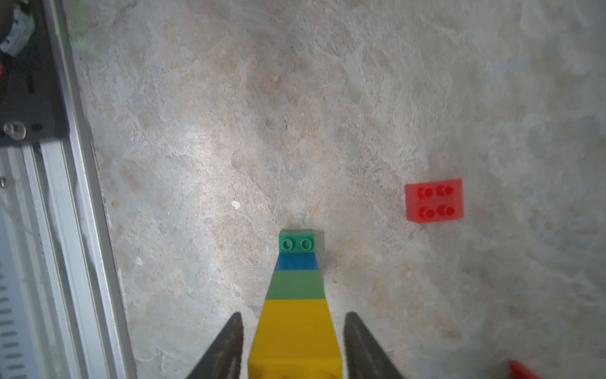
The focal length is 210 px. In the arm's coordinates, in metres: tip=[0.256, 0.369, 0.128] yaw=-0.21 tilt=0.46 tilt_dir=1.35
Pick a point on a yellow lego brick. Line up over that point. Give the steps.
Yellow lego brick: pixel (295, 346)
Where the gripper would land: (296, 319)
Error right in the image ≈ 0.000 m
Error up in the image ≈ 0.000 m
Image right, in the arm's axes = (cos(yaw), sin(yaw)) = (cos(-0.21), sin(-0.21)) = (0.978, -0.208)
Image up, in the arm's axes = (-sin(yaw), cos(yaw)) = (0.208, 0.978)
Move = error right × image right + error up × image up = 0.000 × (0.978, -0.208) + 0.000 × (0.208, 0.978) = (0.000, 0.000) m
Goal = tip + move = (0.256, 0.369) + (0.000, 0.000) = (0.256, 0.369) m
Distance to move = √(0.000² + 0.000²) = 0.000 m
Lined up already (within 0.02 m)? 0.000 < 0.02, so yes
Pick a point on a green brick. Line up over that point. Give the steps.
Green brick: pixel (300, 240)
Where the gripper would land: (296, 319)
Error right in the image ≈ 0.004 m
Error up in the image ≈ 0.015 m
Image right, in the arm's axes = (cos(yaw), sin(yaw)) = (cos(-0.21), sin(-0.21)) = (0.978, -0.208)
Image up, in the arm's axes = (-sin(yaw), cos(yaw)) = (0.208, 0.978)
Move = error right × image right + error up × image up = 0.004 × (0.978, -0.208) + 0.015 × (0.208, 0.978) = (0.007, 0.014) m
Goal = tip + move = (0.256, 0.369) + (0.007, 0.014) = (0.263, 0.383) m
Distance to move = √(0.007² + 0.014²) = 0.016 m
Lined up already (within 0.02 m)? 0.016 < 0.02, so yes
